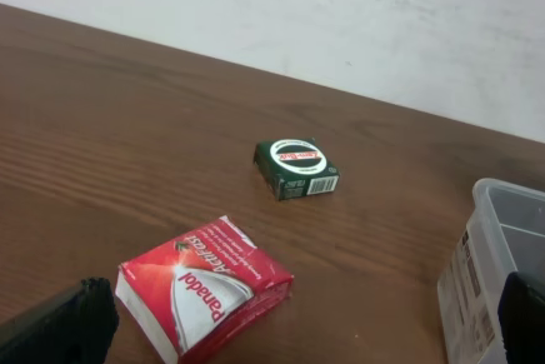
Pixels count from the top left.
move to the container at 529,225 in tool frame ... right by 168 mm, down by 104 mm, forward by 168 mm
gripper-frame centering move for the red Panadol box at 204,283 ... left by 55 mm, down by 103 mm
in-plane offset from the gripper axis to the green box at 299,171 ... right by 2 mm, down by 108 mm
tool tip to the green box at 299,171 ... 278 mm
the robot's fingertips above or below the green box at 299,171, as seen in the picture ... below
